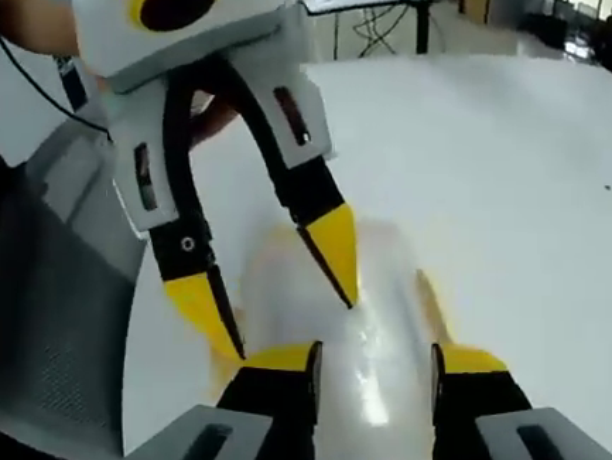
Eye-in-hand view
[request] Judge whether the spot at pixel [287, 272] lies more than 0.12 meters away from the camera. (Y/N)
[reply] Y.
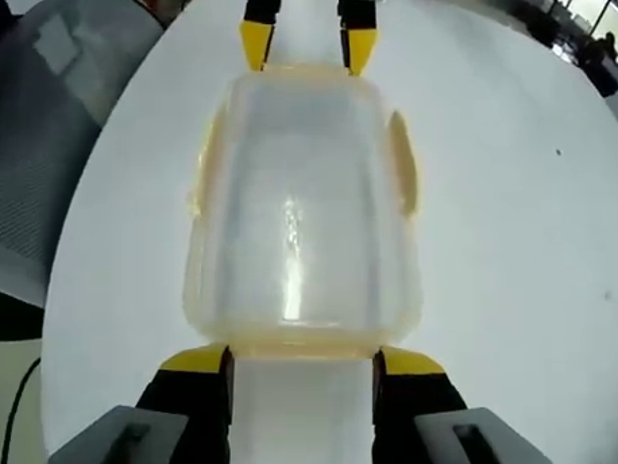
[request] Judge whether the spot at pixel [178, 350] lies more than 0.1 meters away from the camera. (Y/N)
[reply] Y.
